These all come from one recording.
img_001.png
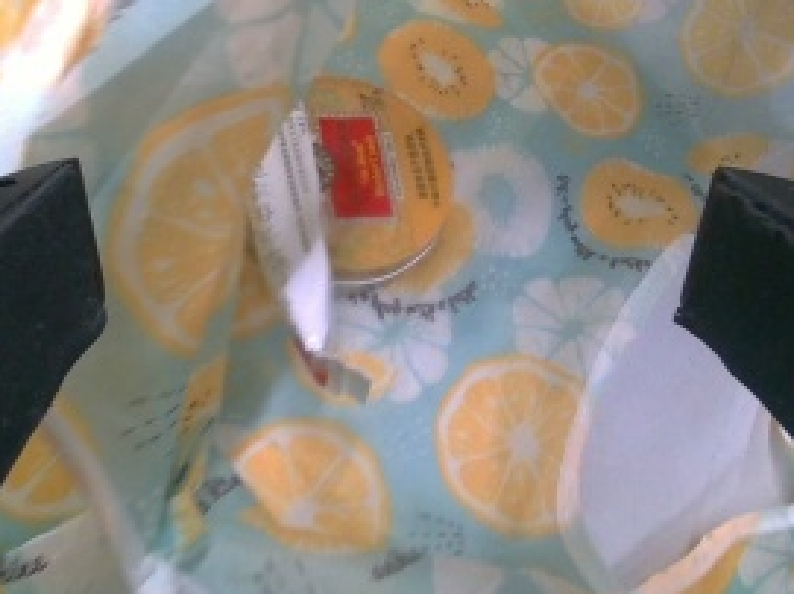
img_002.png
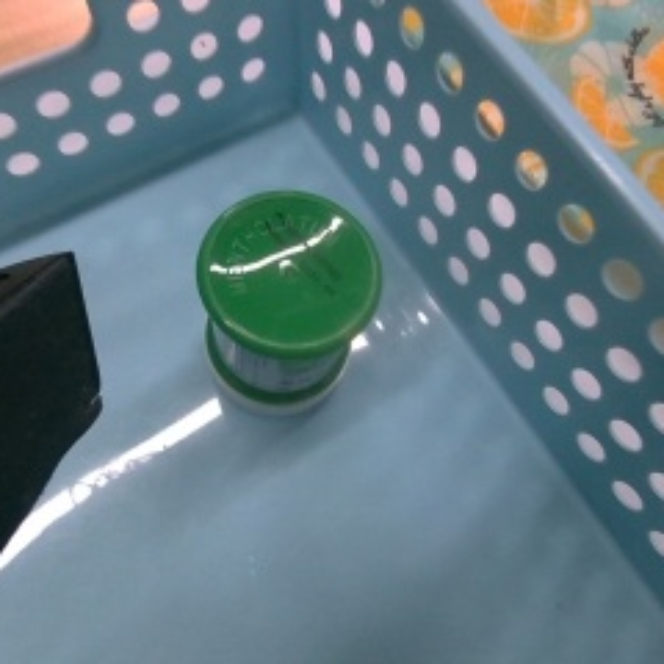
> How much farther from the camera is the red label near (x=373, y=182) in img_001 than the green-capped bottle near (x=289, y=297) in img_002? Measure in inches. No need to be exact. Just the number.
3
